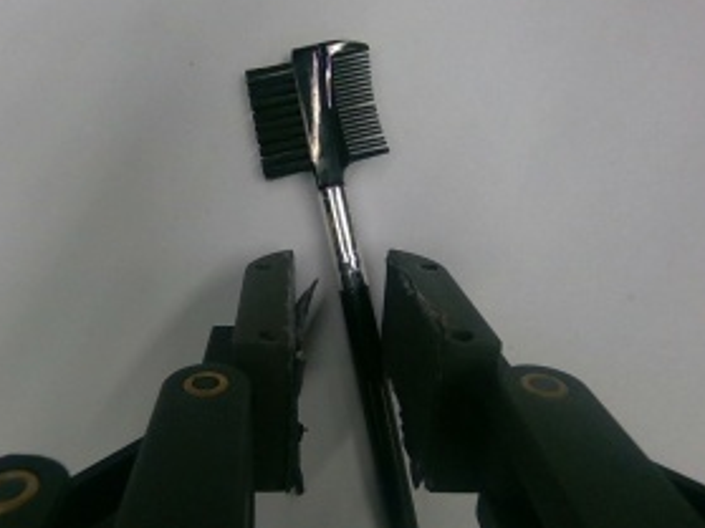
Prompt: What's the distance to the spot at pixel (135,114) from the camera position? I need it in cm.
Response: I'd estimate 11.5cm.

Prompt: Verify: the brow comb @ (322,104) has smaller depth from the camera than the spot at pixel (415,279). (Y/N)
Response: N

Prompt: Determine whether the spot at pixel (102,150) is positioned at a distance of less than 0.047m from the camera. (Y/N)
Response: N

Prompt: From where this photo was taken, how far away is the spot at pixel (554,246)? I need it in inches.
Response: 4.8in from the camera.

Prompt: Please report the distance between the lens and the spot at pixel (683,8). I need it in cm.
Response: Close to 12.7cm.

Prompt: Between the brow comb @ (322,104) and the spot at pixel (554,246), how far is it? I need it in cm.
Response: Roughly 5.8cm in a straight line.

